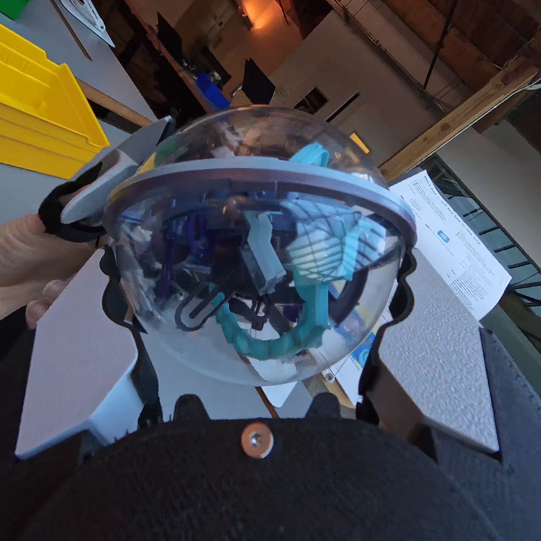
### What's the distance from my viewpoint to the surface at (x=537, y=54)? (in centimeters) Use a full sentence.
The distance from the camera to the surface at (x=537, y=54) is 204.5cm.

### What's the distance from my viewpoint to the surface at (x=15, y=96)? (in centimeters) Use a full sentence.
The distance from the camera to the surface at (x=15, y=96) is 43.8cm.

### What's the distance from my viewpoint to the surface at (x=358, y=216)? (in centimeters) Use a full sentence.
The distance from the camera to the surface at (x=358, y=216) is 9.8cm.

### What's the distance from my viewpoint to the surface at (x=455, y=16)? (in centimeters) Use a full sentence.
The distance from the camera to the surface at (x=455, y=16) is 312.1cm.

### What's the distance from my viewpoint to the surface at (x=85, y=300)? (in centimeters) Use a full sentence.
The distance from the camera to the surface at (x=85, y=300) is 8.6cm.

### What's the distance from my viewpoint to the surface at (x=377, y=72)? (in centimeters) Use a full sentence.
The distance from the camera to the surface at (x=377, y=72) is 412.5cm.

